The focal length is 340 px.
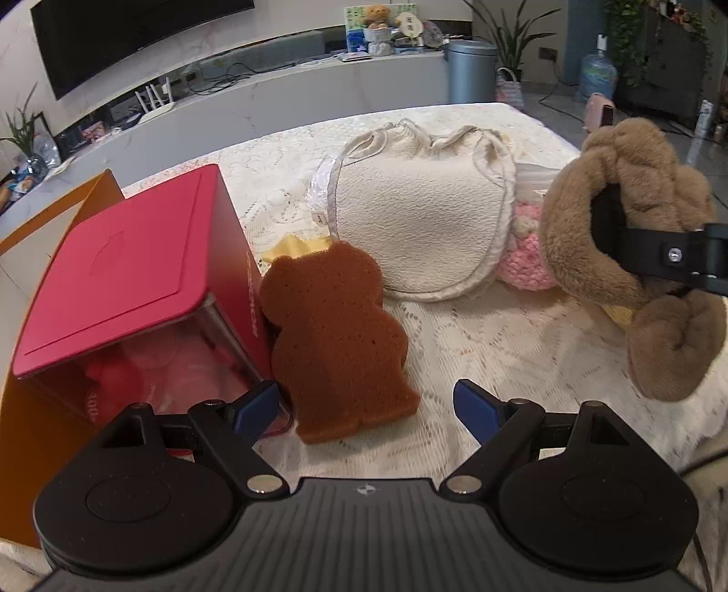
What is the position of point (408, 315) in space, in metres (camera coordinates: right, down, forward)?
(0.030, 0.009, 0.234)

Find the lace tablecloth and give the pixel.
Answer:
(501,346)

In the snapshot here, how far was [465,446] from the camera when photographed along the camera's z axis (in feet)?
0.570

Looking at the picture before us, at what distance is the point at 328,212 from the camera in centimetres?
24.3

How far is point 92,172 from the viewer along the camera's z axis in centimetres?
129.7

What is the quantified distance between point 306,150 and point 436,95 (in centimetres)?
147.5

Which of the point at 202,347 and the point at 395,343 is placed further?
the point at 395,343

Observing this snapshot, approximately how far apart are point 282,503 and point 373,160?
22.5 centimetres

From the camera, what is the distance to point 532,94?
1765 millimetres

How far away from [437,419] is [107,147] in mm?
1938

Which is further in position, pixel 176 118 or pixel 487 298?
pixel 176 118

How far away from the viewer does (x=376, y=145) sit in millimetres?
234

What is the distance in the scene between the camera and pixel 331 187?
237mm

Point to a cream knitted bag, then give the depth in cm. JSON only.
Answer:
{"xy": [419, 228], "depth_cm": 21.7}

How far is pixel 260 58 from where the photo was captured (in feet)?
4.596

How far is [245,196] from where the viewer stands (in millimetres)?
369

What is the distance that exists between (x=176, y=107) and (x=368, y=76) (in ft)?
3.129

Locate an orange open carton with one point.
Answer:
(27, 232)

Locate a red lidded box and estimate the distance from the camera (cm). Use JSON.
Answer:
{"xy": [137, 283], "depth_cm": 11.2}

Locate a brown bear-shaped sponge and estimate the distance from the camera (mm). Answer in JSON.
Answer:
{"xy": [335, 339], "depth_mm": 186}

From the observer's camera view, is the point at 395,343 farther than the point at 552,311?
No

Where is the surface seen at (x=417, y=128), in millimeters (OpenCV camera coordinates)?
(39, -132, 232)
